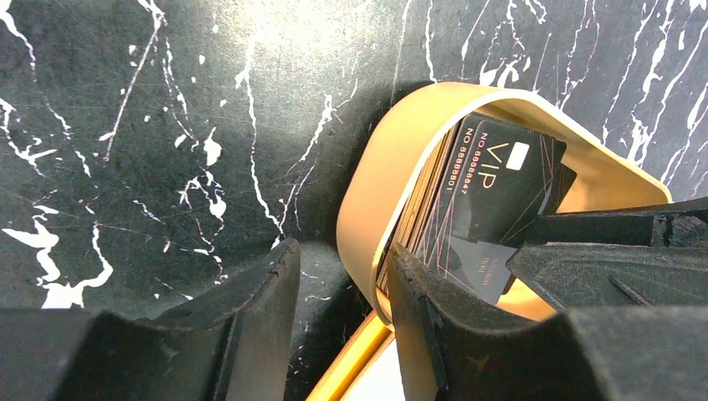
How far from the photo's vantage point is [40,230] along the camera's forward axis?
0.116 meters

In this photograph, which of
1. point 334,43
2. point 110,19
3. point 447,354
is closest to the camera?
point 447,354

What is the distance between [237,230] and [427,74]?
0.332 ft

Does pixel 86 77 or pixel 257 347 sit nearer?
pixel 257 347

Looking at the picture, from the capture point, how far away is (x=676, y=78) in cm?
22.4

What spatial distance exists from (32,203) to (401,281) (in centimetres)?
11.8

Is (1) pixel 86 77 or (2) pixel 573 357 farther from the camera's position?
(1) pixel 86 77

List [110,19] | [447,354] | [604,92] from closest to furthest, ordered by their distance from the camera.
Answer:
[447,354]
[110,19]
[604,92]

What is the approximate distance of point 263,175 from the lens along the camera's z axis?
0.459ft

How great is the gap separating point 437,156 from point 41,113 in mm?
127

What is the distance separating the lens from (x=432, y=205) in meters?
0.140

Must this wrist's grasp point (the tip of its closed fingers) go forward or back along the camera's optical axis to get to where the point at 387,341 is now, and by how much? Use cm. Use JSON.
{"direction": "forward", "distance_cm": 1.9}

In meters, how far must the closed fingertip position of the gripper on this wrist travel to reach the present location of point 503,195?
0.072

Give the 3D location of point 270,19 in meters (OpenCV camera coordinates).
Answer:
(-0.026, -0.062, 0.120)

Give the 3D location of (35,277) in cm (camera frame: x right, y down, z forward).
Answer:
(-10.6, 2.5, 12.1)

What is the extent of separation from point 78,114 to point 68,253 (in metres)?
0.048

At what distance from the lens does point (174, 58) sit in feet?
0.371

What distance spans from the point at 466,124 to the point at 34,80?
13.6cm

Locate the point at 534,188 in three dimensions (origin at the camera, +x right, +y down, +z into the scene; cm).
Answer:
(8.3, -0.7, 15.9)

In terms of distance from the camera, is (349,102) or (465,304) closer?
(465,304)

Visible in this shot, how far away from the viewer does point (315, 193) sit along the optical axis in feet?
0.498

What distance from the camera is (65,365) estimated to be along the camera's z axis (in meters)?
0.031

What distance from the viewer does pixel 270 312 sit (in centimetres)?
9.4

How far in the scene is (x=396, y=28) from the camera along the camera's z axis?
138mm

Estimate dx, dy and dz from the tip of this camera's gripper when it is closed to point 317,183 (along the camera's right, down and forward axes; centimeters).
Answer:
(-1.0, -2.6, 0.1)

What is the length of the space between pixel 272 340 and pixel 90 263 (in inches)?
3.10

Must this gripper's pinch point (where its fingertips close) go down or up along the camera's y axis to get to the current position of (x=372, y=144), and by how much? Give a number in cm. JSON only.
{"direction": "up", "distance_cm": 4.0}
